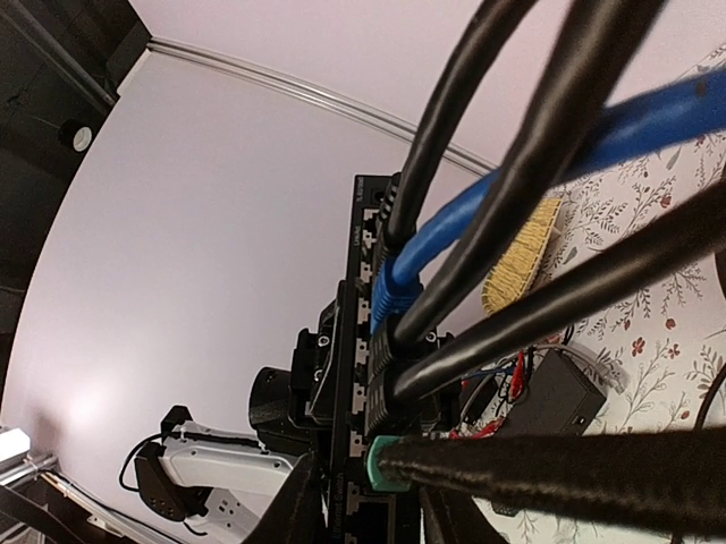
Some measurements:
Is it the surface at (330, 178) or the surface at (89, 67) that's farther from the camera?
The surface at (89, 67).
Is it the surface at (168, 494) or the surface at (184, 530) that's farther from the camera?
The surface at (184, 530).
Work out how far the surface at (184, 101) is from the camera's viewpoint.
It's 0.742 m away.
What's the camera's distance to the surface at (192, 254)?
I'd say 0.709 m.
Say how far the surface at (192, 254) is from the surface at (168, 494).
About 0.480 m.
Between the surface at (184, 530) and the surface at (89, 67), how far is it?
It comes to 2.747 m.
